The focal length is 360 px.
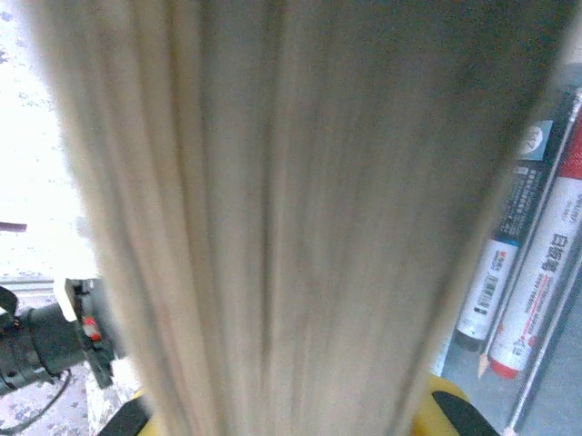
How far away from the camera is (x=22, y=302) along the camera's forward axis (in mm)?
845

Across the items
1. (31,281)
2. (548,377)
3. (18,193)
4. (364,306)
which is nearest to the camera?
(364,306)

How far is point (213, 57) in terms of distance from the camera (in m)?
0.052

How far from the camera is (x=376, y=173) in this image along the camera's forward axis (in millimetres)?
56

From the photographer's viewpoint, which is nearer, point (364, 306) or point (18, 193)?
point (364, 306)

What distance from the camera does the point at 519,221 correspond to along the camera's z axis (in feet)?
0.635

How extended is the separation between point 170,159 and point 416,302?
0.047m

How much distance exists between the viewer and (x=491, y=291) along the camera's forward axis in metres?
0.202

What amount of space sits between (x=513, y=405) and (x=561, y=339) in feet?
0.154

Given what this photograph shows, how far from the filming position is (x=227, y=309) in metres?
0.059

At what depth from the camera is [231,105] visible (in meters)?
0.053

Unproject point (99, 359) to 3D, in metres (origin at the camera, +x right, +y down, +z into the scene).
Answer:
(-0.143, 0.105, 0.260)

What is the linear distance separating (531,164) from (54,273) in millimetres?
1018

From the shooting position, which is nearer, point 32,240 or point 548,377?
point 548,377

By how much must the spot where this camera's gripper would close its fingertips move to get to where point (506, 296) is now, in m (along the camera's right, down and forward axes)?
(0.118, 0.009, 0.103)

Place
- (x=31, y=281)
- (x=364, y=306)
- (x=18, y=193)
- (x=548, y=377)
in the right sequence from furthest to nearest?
(x=31, y=281) → (x=18, y=193) → (x=548, y=377) → (x=364, y=306)

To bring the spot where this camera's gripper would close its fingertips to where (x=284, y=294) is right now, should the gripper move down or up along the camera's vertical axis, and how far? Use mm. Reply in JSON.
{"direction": "up", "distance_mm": 23}

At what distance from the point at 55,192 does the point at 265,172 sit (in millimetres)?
765

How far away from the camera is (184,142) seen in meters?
0.054

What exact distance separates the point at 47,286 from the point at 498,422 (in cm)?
100.5

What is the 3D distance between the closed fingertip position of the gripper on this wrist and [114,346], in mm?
222

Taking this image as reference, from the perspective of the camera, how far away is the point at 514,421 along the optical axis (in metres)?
0.193

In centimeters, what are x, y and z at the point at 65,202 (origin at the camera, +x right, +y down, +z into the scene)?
(-45.4, -3.1, 70.5)

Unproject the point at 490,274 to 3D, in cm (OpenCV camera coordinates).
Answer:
(11.4, 3.3, 20.3)

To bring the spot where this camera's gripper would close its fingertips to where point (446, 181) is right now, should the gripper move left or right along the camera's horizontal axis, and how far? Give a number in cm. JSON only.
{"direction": "right", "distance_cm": 2.4}

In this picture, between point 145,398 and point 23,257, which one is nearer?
point 145,398
